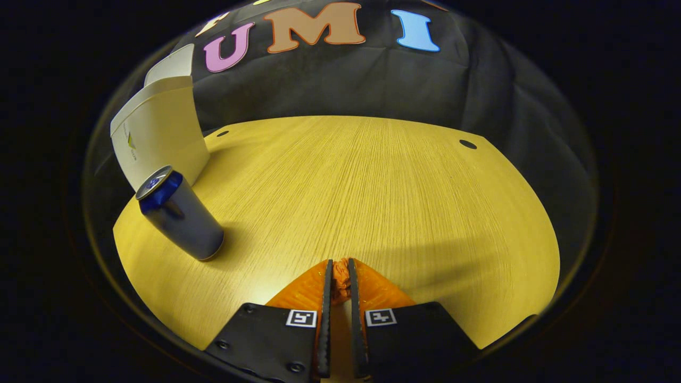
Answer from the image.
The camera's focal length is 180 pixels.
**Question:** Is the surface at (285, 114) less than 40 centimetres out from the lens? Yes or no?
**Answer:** no

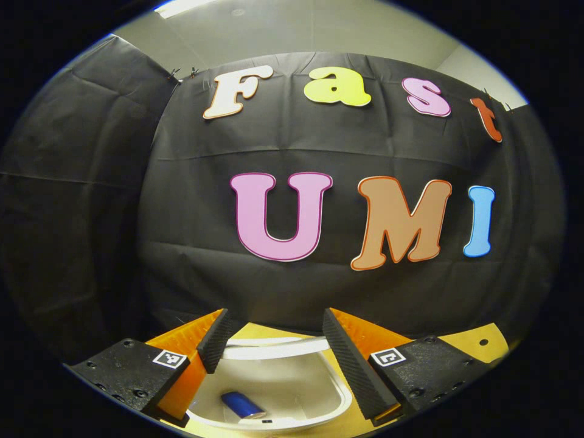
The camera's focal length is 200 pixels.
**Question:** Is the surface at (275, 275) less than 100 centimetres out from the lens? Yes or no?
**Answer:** yes

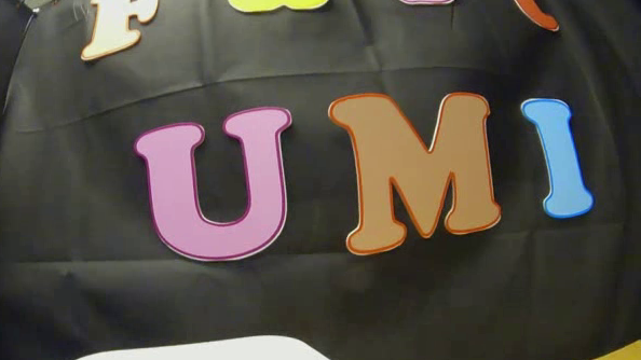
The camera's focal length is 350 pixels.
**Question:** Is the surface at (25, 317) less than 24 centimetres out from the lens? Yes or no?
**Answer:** no

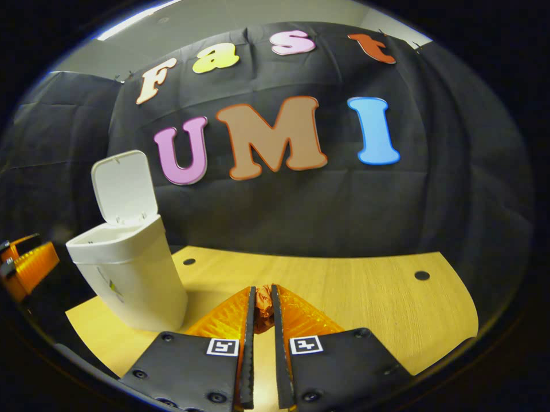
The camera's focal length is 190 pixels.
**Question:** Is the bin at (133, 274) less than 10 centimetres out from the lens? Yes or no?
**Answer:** no

